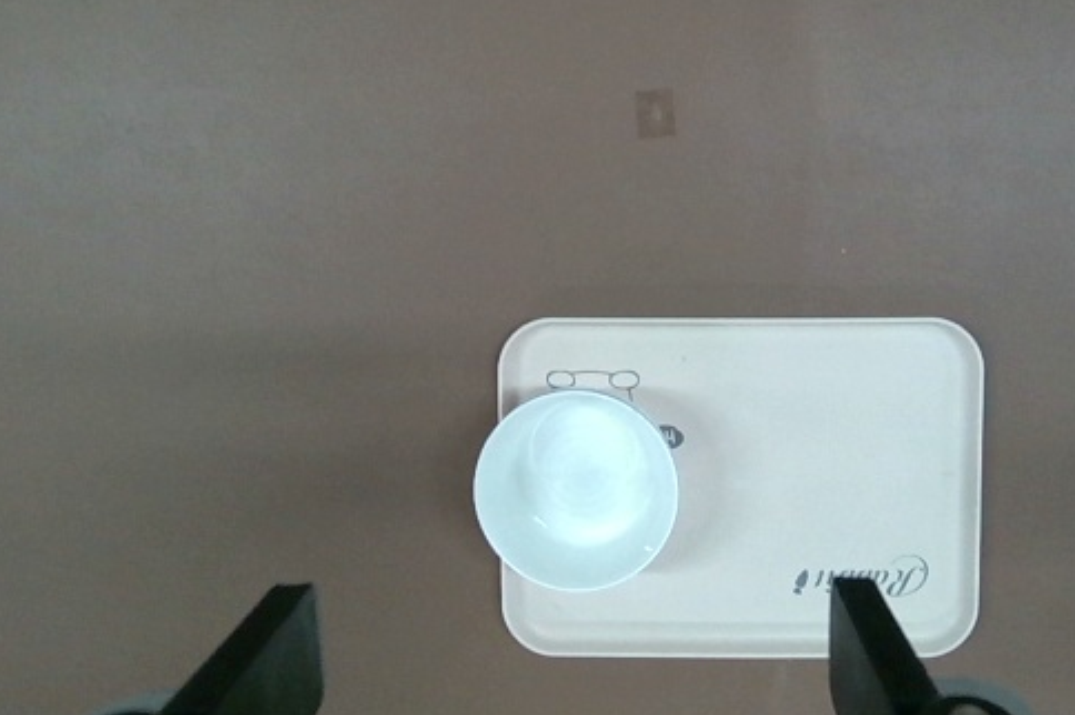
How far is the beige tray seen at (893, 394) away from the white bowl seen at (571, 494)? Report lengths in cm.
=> 21.4 centimeters.
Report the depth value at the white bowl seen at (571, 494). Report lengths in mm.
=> 541 millimeters.
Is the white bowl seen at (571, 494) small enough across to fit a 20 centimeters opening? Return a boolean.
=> True
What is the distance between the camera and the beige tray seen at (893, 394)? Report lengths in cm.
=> 54.9 centimeters.
